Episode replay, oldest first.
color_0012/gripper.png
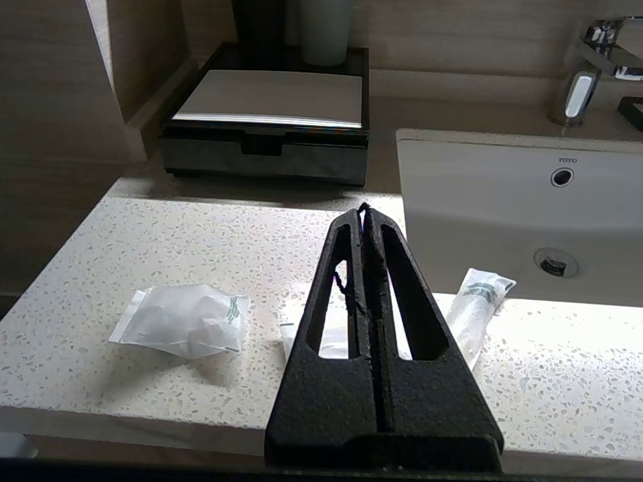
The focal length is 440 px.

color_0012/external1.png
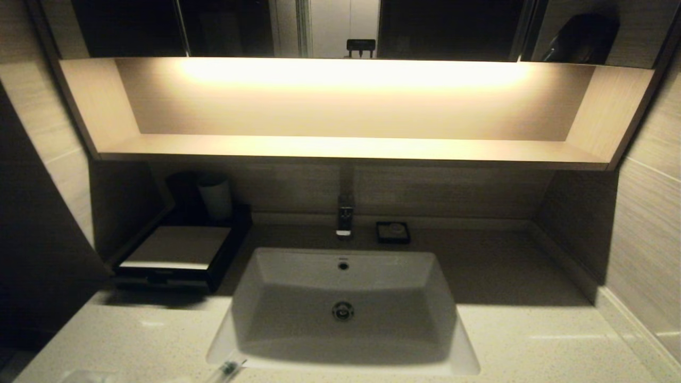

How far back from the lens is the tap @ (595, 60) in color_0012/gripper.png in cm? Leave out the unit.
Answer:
53.7
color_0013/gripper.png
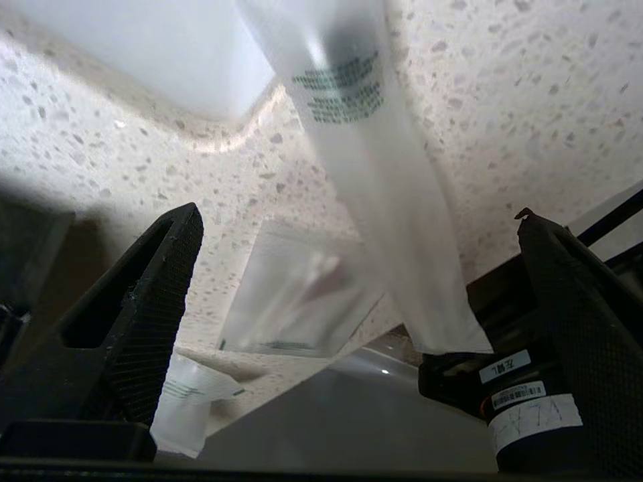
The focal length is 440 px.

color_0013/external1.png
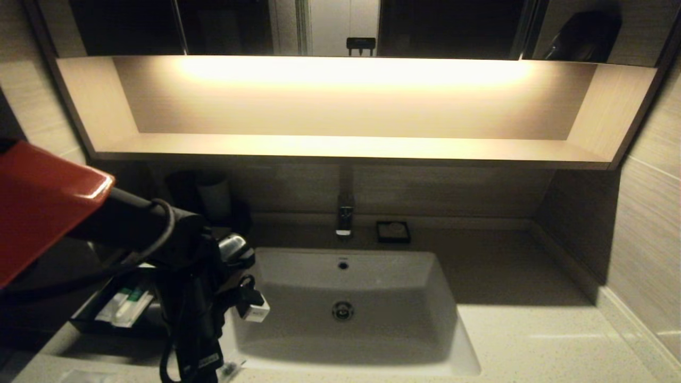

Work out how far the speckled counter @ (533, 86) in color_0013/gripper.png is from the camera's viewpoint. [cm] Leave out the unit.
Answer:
13.6
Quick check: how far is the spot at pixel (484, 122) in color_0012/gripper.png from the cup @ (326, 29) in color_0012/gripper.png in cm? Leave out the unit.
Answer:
25.7
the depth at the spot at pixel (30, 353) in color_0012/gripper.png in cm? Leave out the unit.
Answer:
33.2
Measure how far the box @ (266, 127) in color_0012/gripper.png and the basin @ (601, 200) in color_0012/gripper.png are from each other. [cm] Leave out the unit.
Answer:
48.5
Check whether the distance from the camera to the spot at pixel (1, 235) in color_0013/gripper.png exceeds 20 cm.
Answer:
no
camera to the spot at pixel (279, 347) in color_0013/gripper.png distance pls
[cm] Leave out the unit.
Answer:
23.8
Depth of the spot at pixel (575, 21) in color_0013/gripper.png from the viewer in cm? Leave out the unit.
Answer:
12.3
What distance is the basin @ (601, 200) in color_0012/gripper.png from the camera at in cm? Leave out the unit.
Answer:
61.2
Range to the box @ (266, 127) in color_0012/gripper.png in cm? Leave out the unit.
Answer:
45.0
